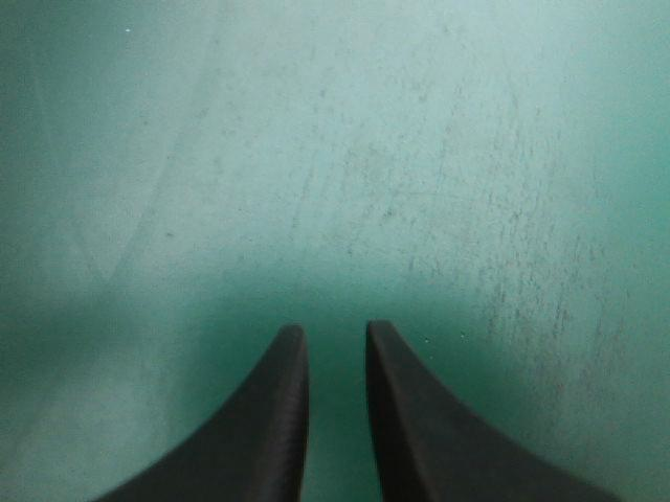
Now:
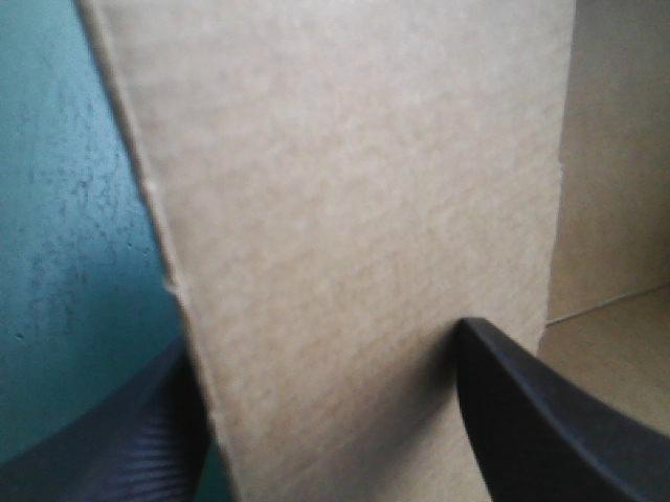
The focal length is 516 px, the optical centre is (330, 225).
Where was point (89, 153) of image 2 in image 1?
[523, 201]
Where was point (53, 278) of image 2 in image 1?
[487, 302]
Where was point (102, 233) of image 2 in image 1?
[518, 274]
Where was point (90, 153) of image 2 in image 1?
[524, 202]
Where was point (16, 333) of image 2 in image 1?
[460, 341]
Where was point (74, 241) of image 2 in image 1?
[503, 275]
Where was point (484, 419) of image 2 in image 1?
on the gripper
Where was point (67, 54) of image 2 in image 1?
[526, 112]
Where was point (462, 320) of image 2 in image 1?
on the gripper
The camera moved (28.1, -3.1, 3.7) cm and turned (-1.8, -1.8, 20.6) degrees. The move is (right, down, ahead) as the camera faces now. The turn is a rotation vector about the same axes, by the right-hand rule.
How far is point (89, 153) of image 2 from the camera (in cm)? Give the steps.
In image 1: (523, 201)
Lens distortion: small
With the camera's turn undone = (523, 201) rotated by (1.8, 1.8, -20.6) degrees = (518, 114)
Disparity in x = 518 - 89 = 429 px
Pixels from centre = 518 - 330 = 188 px
Depth = (focal length * move right - pixels from centre * move ahead) / disparity = (516 * 28.1 - 188 * 3.7) / 429 = (14499.6 - 695.6) / 429 = 13804 / 429 = 32.2 cm
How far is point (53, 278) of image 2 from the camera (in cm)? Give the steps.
In image 1: (487, 302)
Lens distortion: small
With the camera's turn undone = (487, 302) rotated by (1.8, 1.8, -20.6) degrees = (519, 223)
Disparity in x = 519 - 53 = 466 px
Pixels from centre = 519 - 330 = 189 px
Depth = (focal length * move right - pixels from centre * move ahead) / disparity = (516 * 28.1 - 189 * 3.7) / 466 = (14499.6 - 699.3) / 466 = 13800.3 / 466 = 29.6 cm
